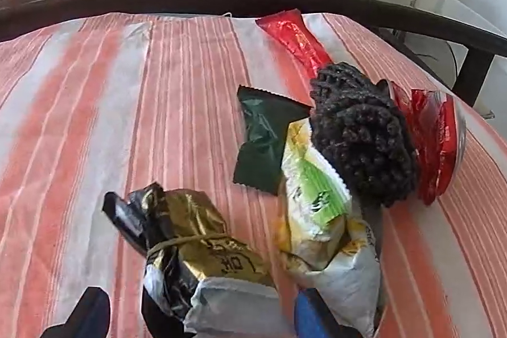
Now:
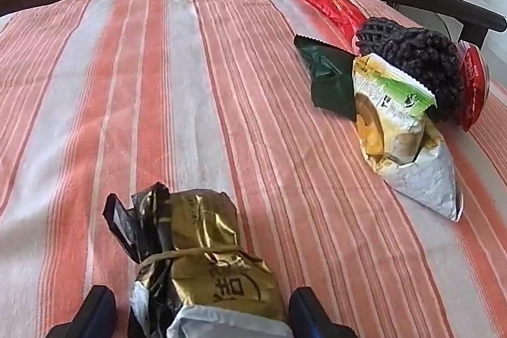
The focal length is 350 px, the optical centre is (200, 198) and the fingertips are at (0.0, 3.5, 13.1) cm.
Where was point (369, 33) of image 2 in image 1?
[320, 85]
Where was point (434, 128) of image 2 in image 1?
[363, 225]
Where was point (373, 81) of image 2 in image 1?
[296, 160]
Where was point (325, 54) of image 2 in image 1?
[266, 111]
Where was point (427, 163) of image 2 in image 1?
[338, 274]
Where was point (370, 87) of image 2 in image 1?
[290, 168]
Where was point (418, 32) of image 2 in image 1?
[354, 101]
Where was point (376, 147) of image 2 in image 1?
[286, 246]
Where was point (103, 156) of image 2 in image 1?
[6, 236]
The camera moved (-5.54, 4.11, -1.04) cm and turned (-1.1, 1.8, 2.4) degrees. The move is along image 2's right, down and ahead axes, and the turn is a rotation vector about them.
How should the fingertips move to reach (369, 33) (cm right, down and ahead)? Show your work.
In image 1: (320, 85)
Lens distortion: too large to triangulate
Estimated depth: about 20.3 cm
Right of the camera: about 11.8 cm
Down from the camera: about -11.5 cm
From the fingertips = (right, down, depth) - fingertips = (11.8, -11.5, 20.3) - (0.0, 3.5, 13.1) = (11.8, -15.0, 7.2) cm
Would the fingertips close on that exact spot? no
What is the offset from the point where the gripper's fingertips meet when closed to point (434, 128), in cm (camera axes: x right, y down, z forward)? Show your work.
In image 1: (363, 225)
Lens distortion: too large to triangulate
Estimated depth: about 14.3 cm
Right of the camera: about 11.7 cm
Down from the camera: about -3.5 cm
From the fingertips = (right, down, depth) - fingertips = (11.7, -3.5, 14.3) - (0.0, 3.5, 13.1) = (11.7, -7.0, 1.2) cm
Would the fingertips close on that exact spot? no
